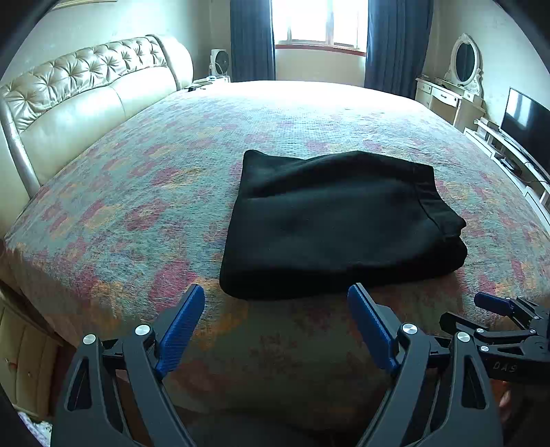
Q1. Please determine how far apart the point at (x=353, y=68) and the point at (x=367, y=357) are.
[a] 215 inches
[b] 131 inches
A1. [b] 131 inches

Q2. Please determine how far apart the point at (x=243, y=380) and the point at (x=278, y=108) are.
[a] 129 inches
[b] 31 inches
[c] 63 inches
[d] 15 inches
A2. [b] 31 inches

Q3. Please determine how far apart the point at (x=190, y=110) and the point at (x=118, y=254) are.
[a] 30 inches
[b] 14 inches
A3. [a] 30 inches

